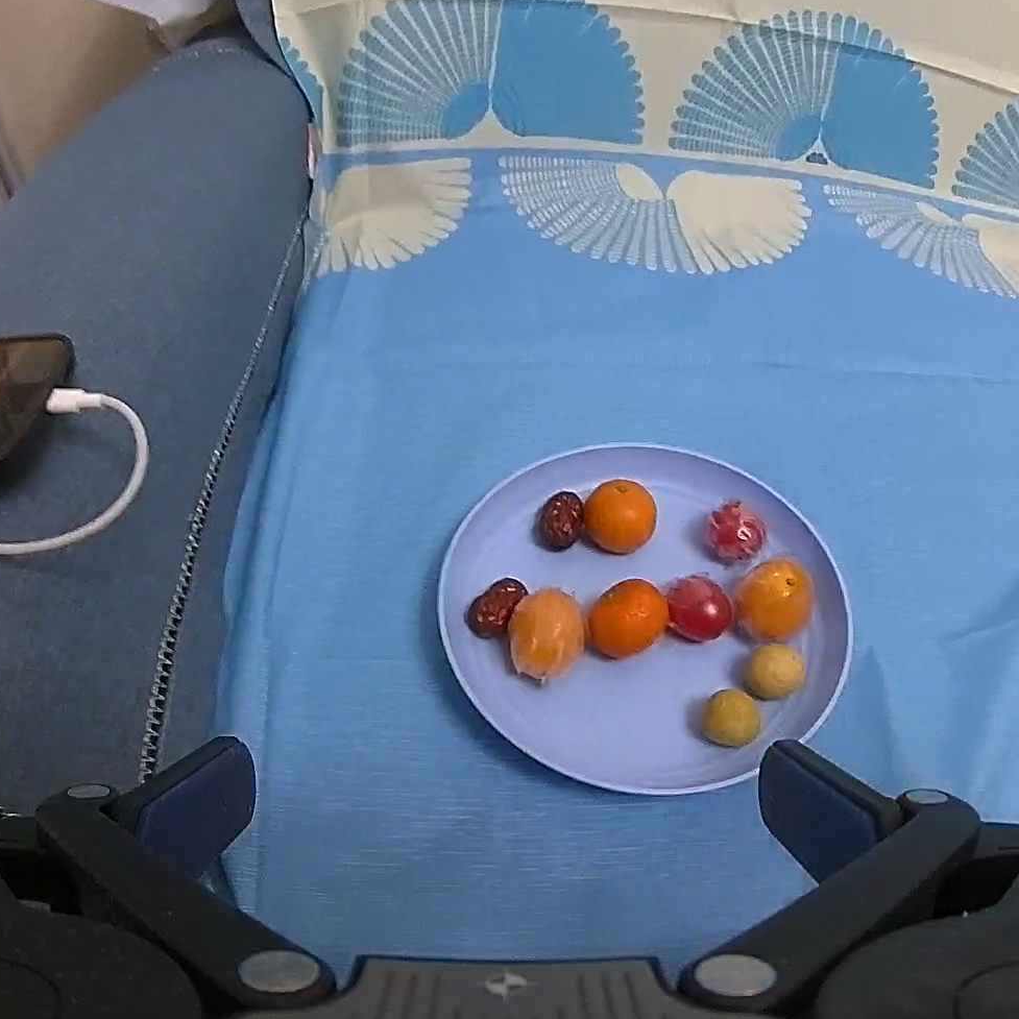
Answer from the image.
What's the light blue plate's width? Somewhere near 199mm.
